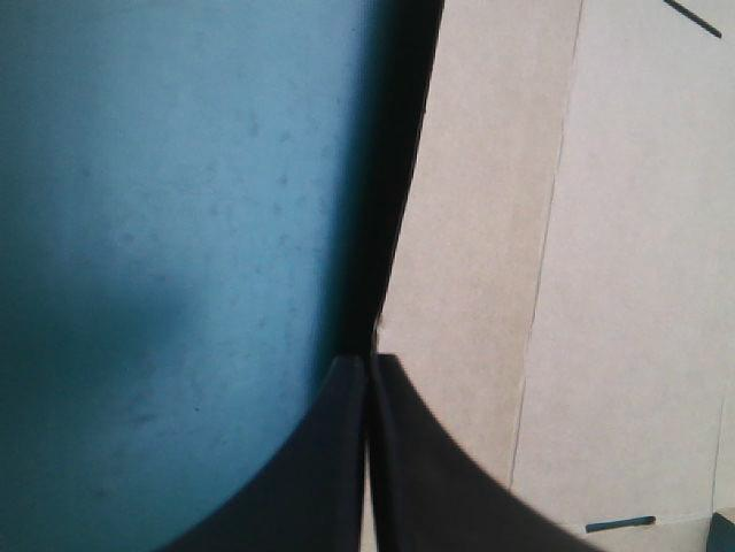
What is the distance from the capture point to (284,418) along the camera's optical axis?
21.1 cm

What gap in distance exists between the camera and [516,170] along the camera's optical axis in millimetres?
271

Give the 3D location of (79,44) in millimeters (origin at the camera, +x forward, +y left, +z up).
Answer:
(172, 85, 61)

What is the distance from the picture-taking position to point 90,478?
17.8 cm

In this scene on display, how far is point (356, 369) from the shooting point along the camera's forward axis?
10.7cm

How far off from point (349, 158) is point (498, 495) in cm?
16.8

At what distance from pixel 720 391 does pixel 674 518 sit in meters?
0.086

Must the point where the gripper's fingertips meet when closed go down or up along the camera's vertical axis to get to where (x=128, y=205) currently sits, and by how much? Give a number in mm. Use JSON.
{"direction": "up", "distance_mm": 45}

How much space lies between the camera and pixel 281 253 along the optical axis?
0.684ft

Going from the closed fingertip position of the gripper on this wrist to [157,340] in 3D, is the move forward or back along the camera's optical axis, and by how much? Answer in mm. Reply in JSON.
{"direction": "forward", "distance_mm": 67}

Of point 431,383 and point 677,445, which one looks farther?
point 677,445

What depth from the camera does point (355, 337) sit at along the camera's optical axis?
226 mm

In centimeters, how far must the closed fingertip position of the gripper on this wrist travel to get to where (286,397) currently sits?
9.9

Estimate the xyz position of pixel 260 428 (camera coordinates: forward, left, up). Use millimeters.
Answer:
(206, 37, -66)

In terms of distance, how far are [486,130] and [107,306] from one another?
174 mm

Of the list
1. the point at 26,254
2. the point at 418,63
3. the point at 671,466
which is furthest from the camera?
the point at 671,466

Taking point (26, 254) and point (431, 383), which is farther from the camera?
point (431, 383)

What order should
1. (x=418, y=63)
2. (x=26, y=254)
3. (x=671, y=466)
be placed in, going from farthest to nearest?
(x=671, y=466)
(x=418, y=63)
(x=26, y=254)

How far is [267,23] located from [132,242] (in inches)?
3.53

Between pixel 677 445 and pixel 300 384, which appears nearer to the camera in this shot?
pixel 300 384

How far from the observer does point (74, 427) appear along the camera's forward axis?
17.5 centimetres

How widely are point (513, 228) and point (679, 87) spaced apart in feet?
0.515

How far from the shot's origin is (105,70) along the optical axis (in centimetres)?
17.6

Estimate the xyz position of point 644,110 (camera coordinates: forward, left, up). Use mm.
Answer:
(322, -158, 77)

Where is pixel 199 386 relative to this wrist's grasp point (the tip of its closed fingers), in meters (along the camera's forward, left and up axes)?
(0.074, 0.057, -0.016)

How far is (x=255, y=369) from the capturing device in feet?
0.671

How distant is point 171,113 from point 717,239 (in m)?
0.340
